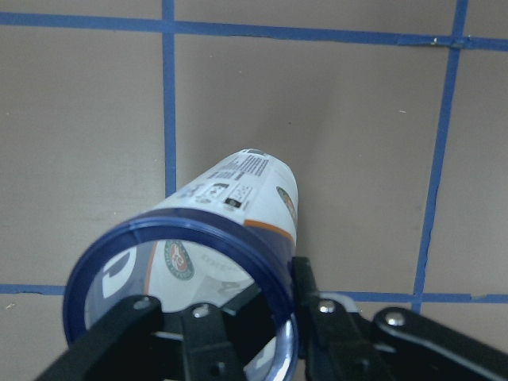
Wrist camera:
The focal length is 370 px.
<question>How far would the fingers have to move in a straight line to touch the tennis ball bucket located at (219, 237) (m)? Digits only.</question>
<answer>0.047</answer>
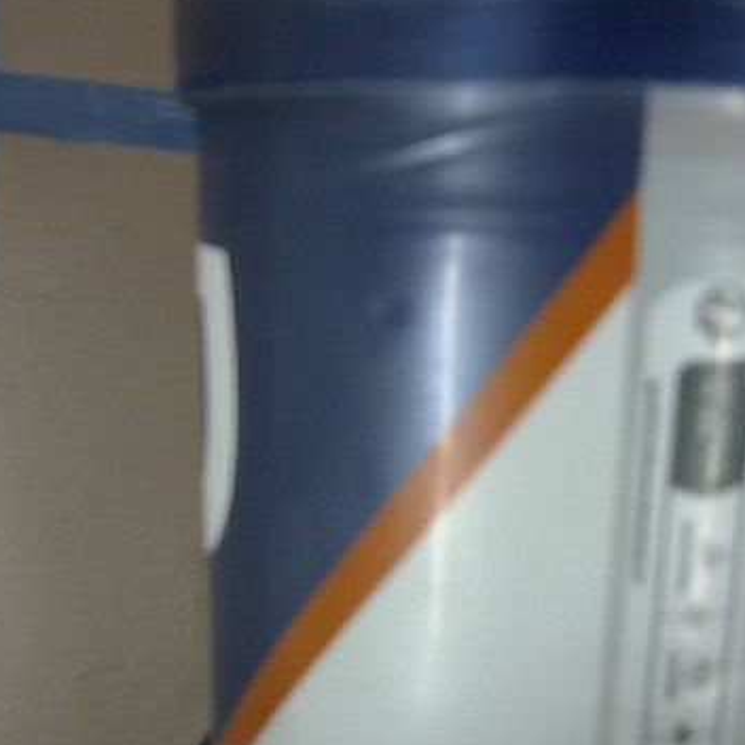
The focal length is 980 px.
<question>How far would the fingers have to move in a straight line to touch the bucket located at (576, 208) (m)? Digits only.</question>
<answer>0.110</answer>
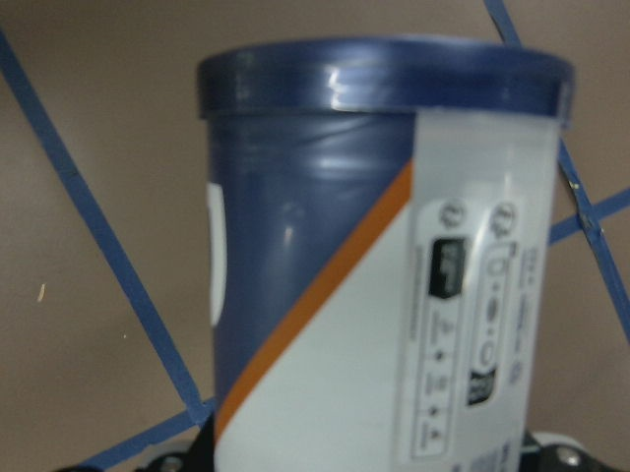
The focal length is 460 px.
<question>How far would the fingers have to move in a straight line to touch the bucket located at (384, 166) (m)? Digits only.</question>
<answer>0.111</answer>
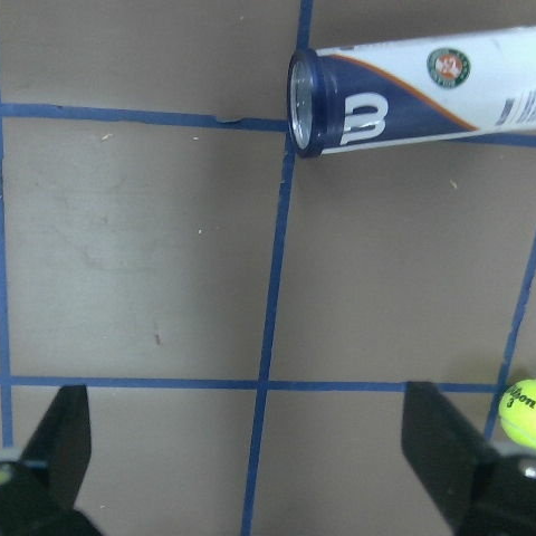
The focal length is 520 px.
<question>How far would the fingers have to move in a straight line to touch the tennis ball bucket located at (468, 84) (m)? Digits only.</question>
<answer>0.312</answer>
